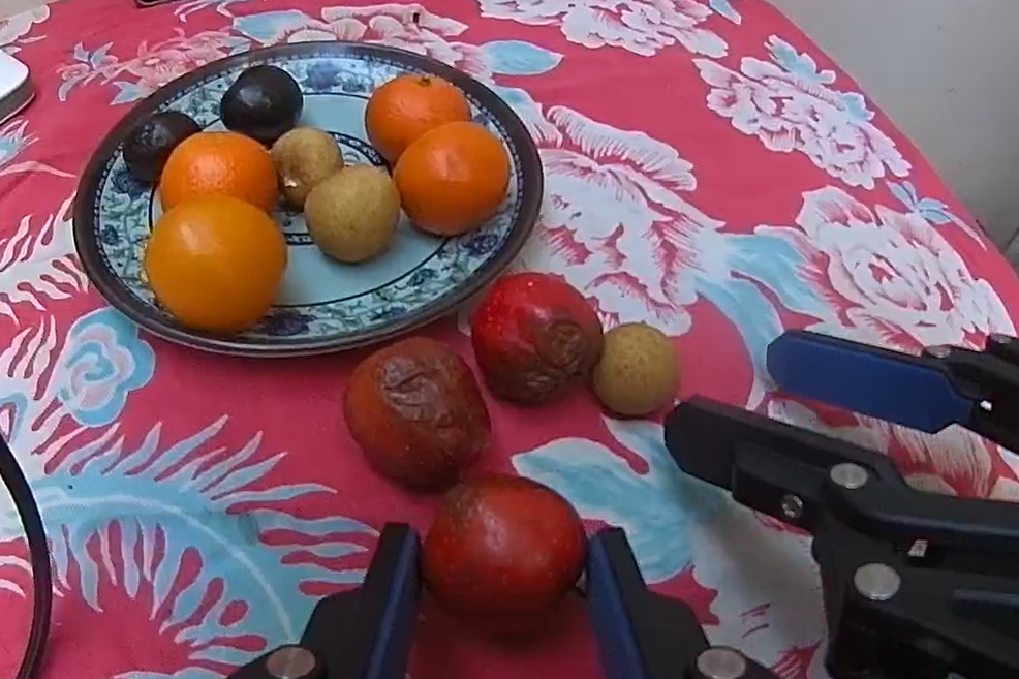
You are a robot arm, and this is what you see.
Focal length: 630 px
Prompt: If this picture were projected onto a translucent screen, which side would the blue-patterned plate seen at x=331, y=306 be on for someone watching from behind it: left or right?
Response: Right.

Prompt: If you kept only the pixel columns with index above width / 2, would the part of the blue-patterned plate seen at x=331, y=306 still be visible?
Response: No.

